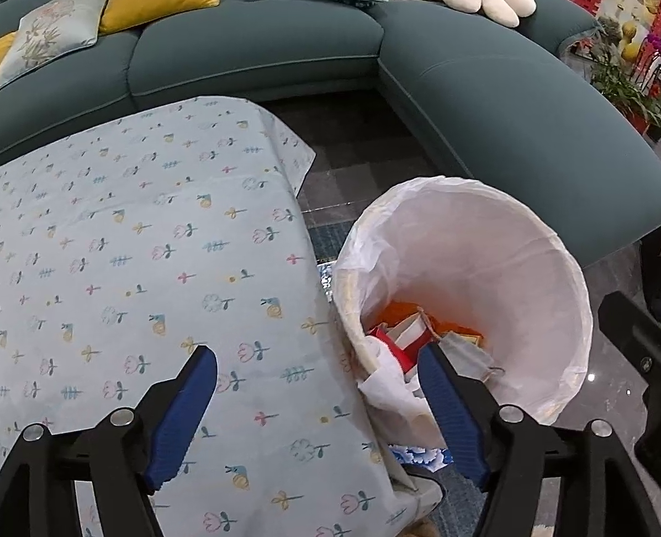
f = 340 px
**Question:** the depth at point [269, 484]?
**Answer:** About 197 millimetres

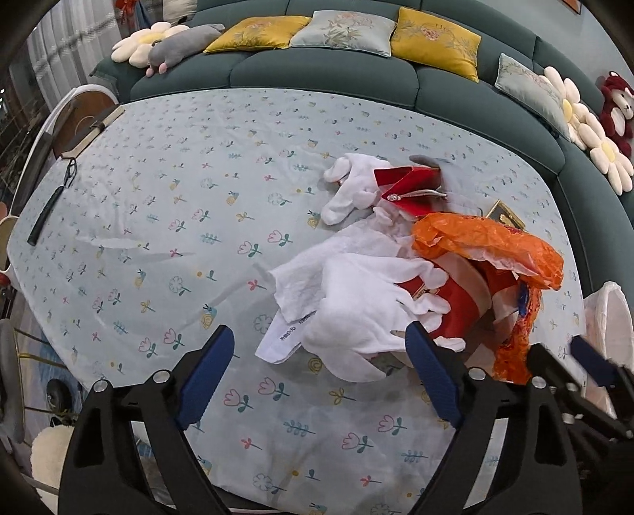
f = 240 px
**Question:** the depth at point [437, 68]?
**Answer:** About 695 millimetres

